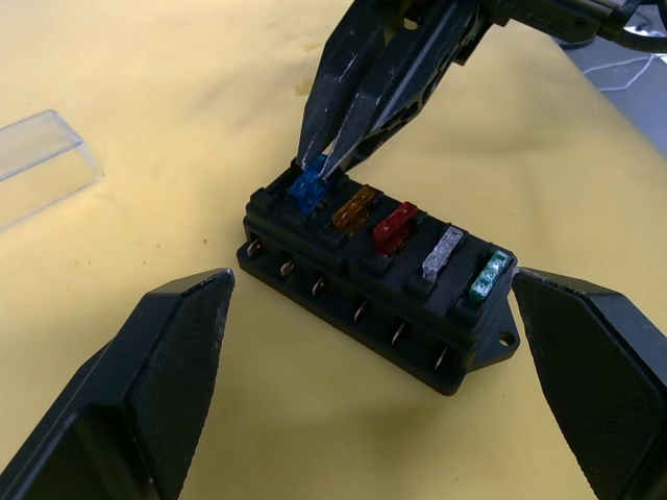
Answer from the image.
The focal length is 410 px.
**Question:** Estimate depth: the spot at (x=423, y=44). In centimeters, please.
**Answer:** 12.6 cm.

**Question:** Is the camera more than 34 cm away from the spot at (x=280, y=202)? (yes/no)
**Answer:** No.

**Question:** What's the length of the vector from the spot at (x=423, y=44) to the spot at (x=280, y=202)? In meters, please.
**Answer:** 0.069 m.

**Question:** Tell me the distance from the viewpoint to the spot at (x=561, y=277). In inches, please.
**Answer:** 3.4 in.

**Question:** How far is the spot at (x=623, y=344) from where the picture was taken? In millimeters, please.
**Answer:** 64 mm.

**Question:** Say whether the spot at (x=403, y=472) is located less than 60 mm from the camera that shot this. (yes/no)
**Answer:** No.

